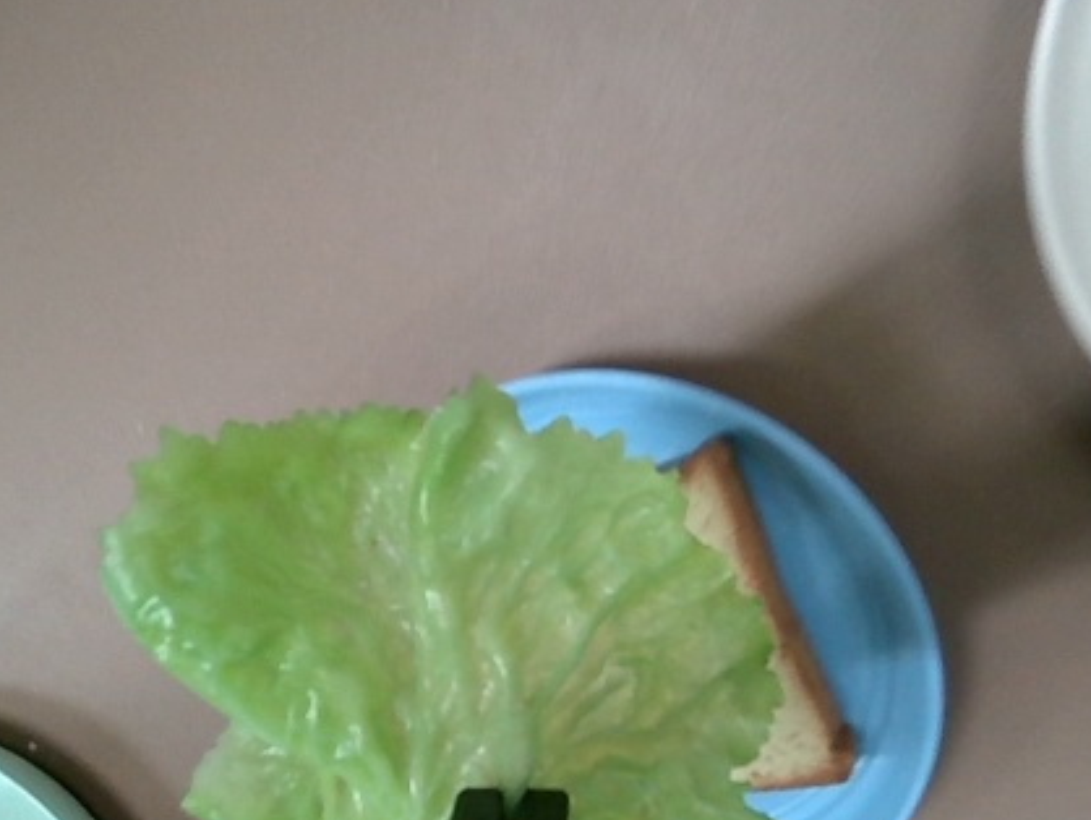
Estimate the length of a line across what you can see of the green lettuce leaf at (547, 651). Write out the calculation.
Actual size ≈ 10.0 cm
Opposite edges: (156, 657), (772, 648)
Size in pixels = √((772 − 156)² + (657 − 648)²) = 616 px
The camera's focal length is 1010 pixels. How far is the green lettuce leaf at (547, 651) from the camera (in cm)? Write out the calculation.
Depth = focal length × actual size ÷ size in pixels = 1010 × 10.0 ÷ 616 = 16.4 cm
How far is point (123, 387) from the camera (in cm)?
39.4
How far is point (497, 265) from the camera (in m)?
0.322
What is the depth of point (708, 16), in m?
0.275
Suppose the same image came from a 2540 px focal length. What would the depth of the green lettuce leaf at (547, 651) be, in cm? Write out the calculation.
Depth = focal length × actual size ÷ size in pixels = 2540 × 10.0 ÷ 616 = 41.2 cm
